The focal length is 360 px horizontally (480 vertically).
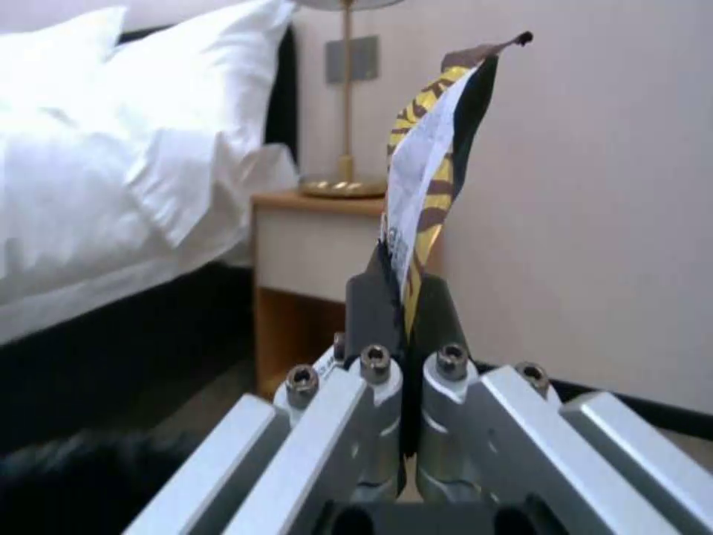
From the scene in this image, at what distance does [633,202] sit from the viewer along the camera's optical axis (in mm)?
877

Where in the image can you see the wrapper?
(431, 170)

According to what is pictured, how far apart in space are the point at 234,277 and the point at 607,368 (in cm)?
100.7

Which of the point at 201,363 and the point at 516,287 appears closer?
the point at 516,287

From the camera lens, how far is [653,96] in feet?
2.739

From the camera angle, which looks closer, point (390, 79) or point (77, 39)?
point (390, 79)

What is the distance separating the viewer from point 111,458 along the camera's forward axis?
25.1 cm

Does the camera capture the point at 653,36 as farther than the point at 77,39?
No

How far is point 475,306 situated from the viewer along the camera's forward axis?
106.9 cm

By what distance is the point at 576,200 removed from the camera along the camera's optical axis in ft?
3.041

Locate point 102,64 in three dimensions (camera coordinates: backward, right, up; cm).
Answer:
(-129.7, -92.1, 55.3)

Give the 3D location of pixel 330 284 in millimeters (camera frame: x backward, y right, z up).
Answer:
(-799, -57, -27)

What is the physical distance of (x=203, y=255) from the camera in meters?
0.752

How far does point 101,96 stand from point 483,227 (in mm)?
924

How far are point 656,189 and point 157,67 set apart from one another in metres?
1.353

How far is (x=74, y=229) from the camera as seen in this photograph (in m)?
0.549

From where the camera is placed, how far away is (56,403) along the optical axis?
1.940 feet

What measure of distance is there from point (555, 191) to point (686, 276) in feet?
1.071
